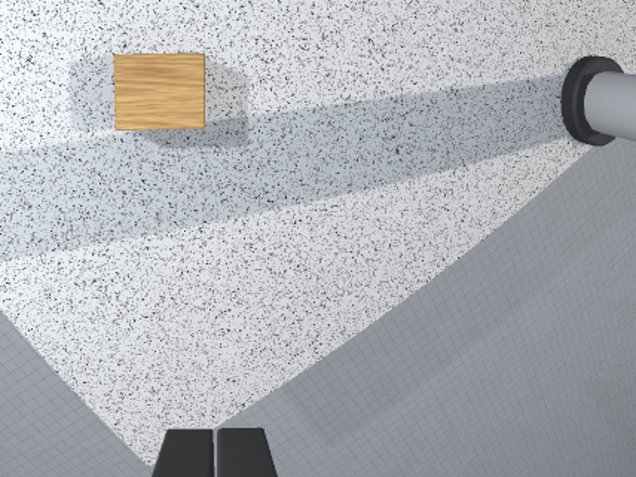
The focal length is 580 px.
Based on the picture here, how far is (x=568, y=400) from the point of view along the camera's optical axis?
5.805 ft

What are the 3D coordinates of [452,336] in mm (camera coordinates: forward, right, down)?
(1487, 355, 256)

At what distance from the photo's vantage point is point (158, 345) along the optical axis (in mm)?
467

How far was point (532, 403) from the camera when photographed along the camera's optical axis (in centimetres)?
170.2

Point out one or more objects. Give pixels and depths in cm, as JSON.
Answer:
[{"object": "block", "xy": [159, 91], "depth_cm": 35.7}]

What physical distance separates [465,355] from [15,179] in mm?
1351

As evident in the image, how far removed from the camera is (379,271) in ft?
1.69

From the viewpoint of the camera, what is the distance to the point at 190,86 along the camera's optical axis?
0.36 metres

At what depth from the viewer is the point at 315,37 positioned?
1.414 feet

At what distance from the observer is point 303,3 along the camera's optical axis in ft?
1.38

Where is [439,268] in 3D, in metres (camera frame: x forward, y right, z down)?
(0.538, 0.114, 0.028)

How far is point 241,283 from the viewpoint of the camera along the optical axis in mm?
474
